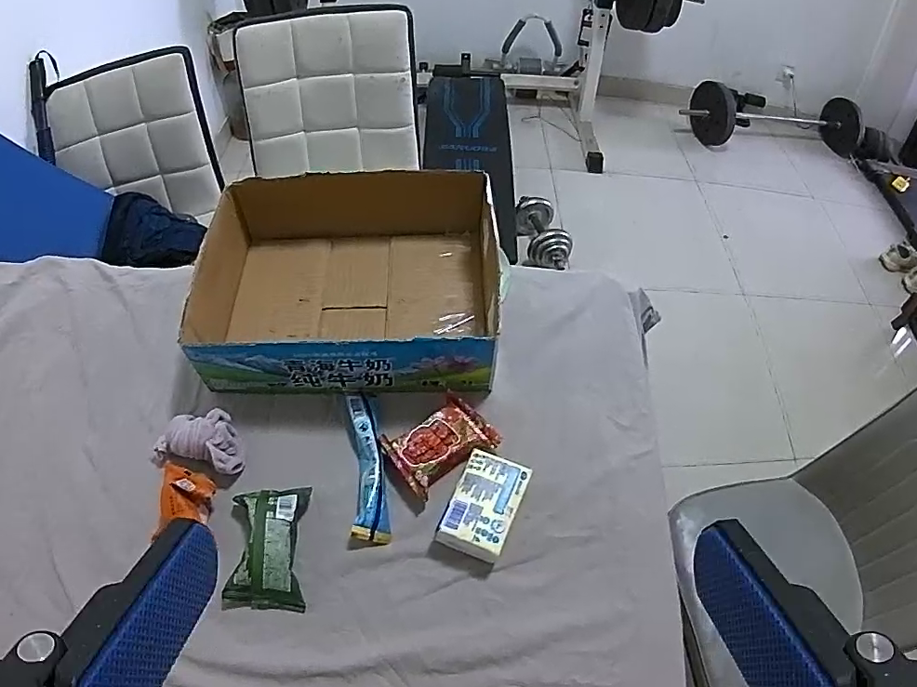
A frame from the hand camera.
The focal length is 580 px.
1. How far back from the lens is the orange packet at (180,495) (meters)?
Around 0.516 meters
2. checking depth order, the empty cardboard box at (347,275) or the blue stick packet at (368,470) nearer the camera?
The blue stick packet
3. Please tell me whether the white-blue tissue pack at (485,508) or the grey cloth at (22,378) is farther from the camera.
The grey cloth
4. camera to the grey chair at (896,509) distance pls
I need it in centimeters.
Around 69.7 centimeters
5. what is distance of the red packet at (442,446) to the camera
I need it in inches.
Around 22.4 inches
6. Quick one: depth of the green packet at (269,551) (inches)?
Around 19.3 inches
